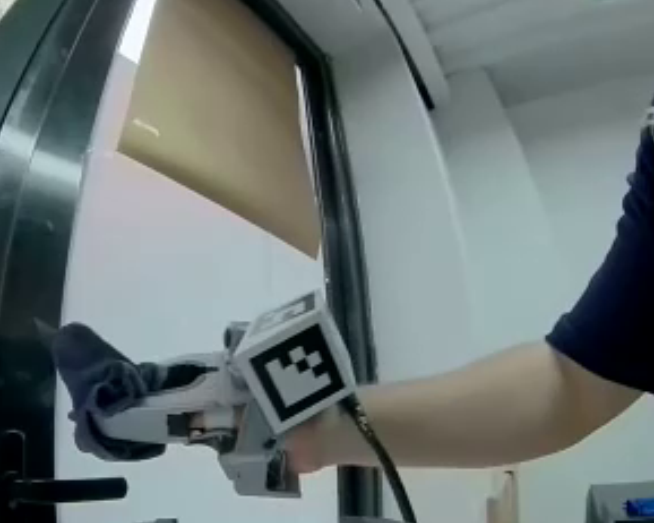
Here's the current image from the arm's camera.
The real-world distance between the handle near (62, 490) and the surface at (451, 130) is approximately 1.780 m.
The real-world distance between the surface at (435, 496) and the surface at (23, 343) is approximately 0.951 m.
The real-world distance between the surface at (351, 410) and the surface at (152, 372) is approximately 0.164 m.
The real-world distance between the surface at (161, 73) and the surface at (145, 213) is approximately 0.308 m.
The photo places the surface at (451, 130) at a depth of 1.582 m.
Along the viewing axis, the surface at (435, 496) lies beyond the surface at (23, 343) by 0.489 m.
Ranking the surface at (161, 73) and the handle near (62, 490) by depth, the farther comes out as the surface at (161, 73).
